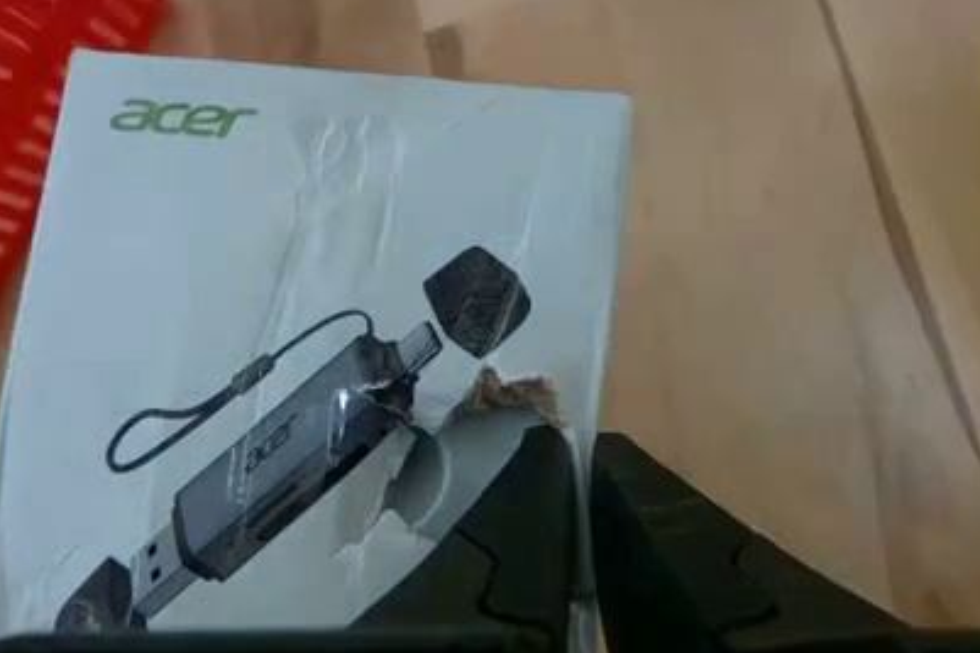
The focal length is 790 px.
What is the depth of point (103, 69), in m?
0.116
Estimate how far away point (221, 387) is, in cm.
10.5
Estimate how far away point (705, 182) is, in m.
0.167
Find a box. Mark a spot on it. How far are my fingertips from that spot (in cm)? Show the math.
Where the fingertips would meet: at (581, 466), depth ≈ 11.0 cm
Box: at (282, 199), depth ≈ 11.2 cm
Forward = object depth - fingertip depth = 11.2 - 11.0 = 0.2 cm
Right of the fingertips ≈ -4.2 cm
Down from the fingertips ≈ -3.7 cm
Straight-line distance = √(forward² + right² + down²) = √(0.2² + (-4.2)² + (-3.7)²) = 5.6 cm
